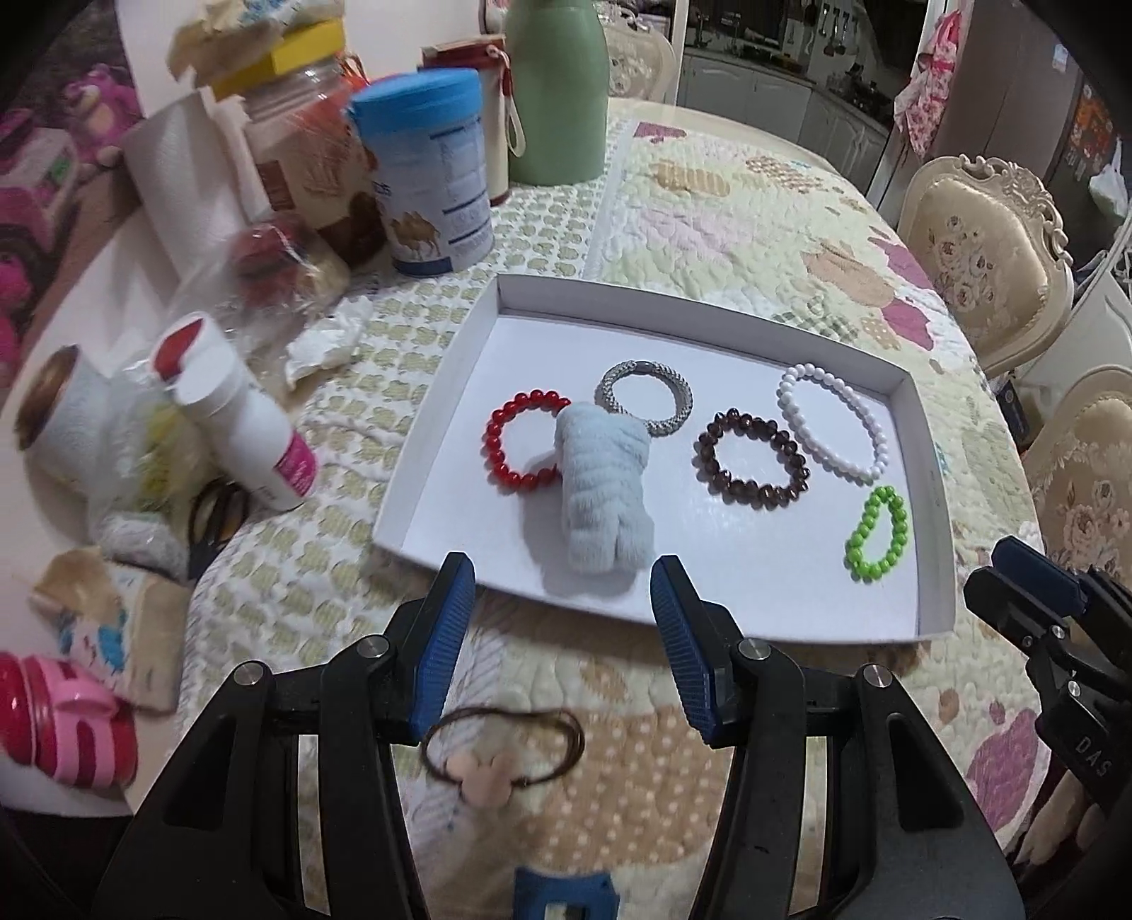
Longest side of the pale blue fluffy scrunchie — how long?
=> 8.0 centimetres
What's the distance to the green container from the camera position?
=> 34.5 centimetres
